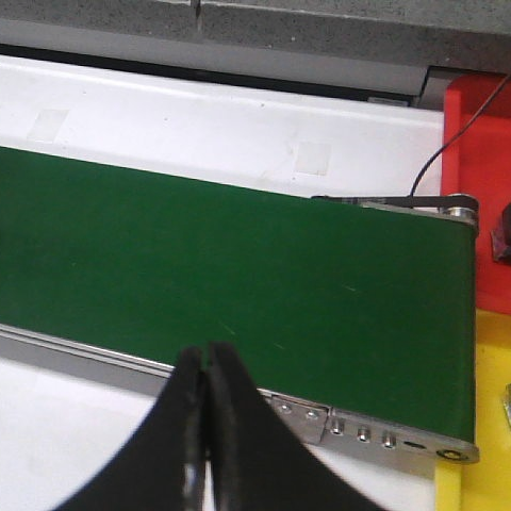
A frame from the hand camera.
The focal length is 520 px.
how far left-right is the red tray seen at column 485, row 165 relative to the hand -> Right 9.7 inches
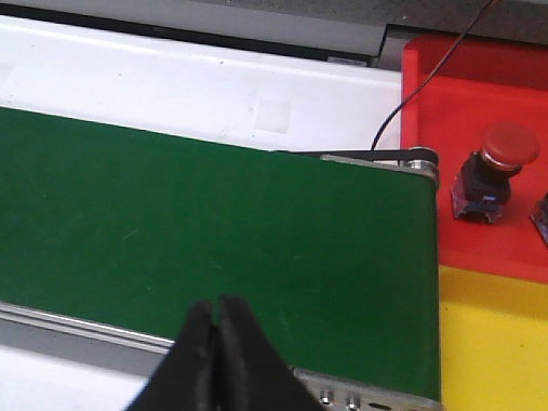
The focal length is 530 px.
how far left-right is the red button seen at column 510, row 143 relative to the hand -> Right 7.8 inches
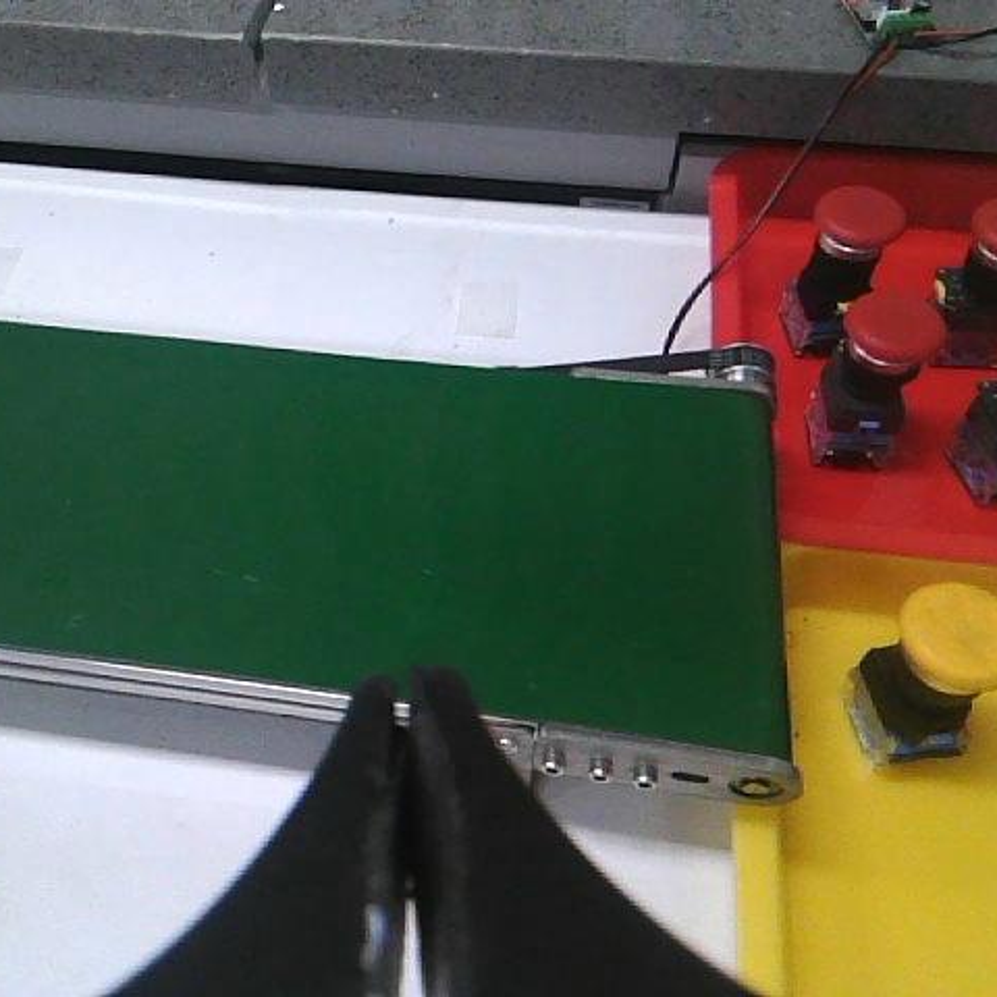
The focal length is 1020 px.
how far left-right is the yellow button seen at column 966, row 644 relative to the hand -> Right 6.8 inches
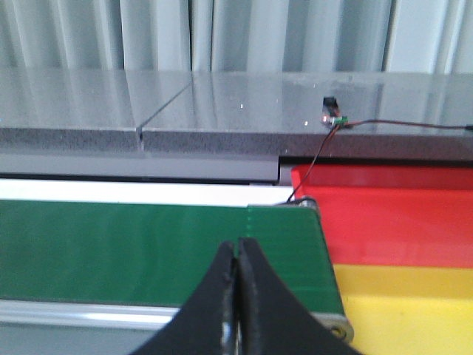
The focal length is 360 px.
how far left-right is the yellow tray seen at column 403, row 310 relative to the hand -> Right 6.2 inches
